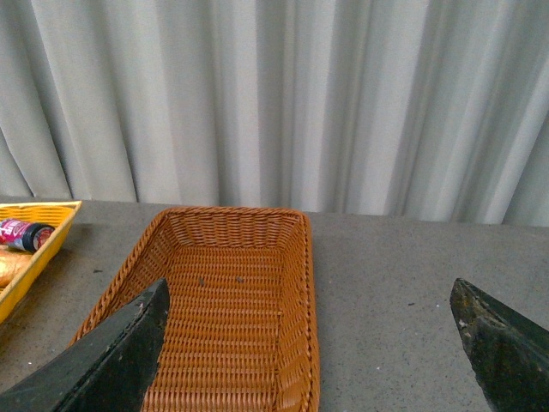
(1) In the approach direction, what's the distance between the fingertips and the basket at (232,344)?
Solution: Approximately 19.2 centimetres.
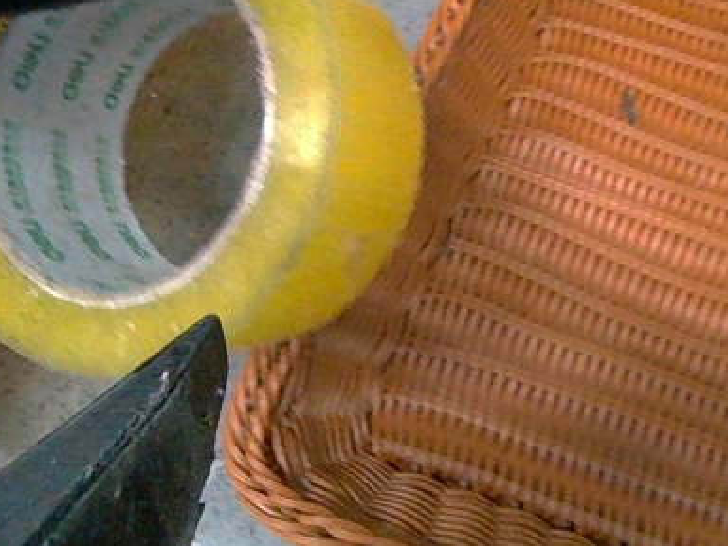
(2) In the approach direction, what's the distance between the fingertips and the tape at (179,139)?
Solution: Approximately 25.2 centimetres.
